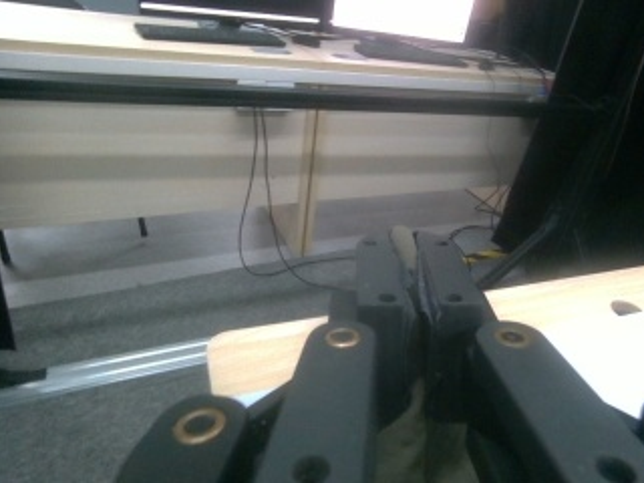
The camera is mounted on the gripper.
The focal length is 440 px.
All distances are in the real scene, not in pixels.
line length the spot at pixel (508, 238) to the spot at pixel (488, 335) ... 6 feet
extra depth of the spot at pixel (508, 238) over the spot at pixel (488, 335) ... 5 feet
the spot at pixel (620, 202) distance to camera ... 5 feet
the spot at pixel (331, 151)–the spot at pixel (439, 196) distance ... 3 feet
